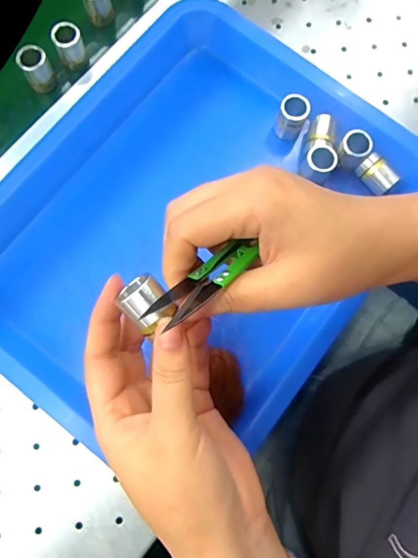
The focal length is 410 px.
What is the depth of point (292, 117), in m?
0.321
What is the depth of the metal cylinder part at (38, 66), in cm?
34.8
